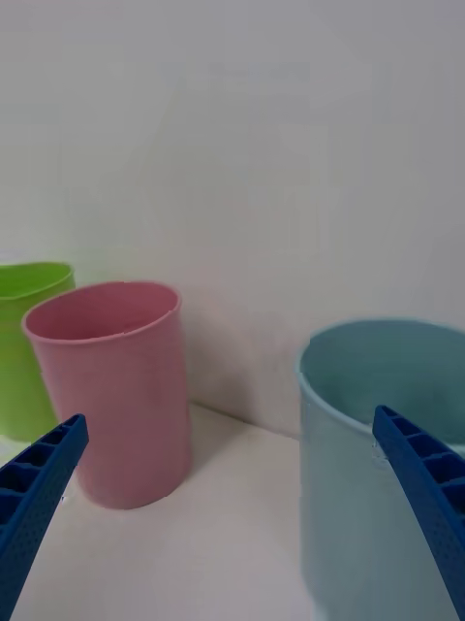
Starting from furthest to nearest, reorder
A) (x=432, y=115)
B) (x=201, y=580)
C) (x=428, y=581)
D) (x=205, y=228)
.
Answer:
(x=205, y=228), (x=201, y=580), (x=432, y=115), (x=428, y=581)

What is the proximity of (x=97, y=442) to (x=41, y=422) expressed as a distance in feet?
0.609

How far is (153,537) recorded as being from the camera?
39.8 centimetres

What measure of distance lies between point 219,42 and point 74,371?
350 mm

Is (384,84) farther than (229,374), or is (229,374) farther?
(229,374)

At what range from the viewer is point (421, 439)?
0.406ft

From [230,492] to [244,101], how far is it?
0.430 metres

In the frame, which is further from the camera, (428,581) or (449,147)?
(449,147)

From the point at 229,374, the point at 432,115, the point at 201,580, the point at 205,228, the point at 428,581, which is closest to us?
the point at 428,581

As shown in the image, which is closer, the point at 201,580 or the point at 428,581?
the point at 428,581

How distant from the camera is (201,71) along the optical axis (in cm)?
39.1

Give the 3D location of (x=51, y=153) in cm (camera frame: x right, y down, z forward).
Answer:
(-25.8, -23.3, 55.1)

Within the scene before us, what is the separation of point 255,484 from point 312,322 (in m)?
0.205

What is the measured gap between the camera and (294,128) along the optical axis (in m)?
0.368

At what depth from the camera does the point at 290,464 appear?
0.481 metres

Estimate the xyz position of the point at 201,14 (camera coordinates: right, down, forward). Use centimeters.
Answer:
(-2.6, -29.5, 37.1)

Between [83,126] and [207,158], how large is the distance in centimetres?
19.9

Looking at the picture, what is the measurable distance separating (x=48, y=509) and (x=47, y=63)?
0.571 meters

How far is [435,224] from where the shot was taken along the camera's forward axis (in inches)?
13.41

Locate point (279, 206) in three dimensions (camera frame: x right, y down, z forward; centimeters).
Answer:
(5.4, -11.4, 40.7)

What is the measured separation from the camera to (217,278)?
1.596 feet

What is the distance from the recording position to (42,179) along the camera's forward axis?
1.923 feet

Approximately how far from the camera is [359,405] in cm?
37.0
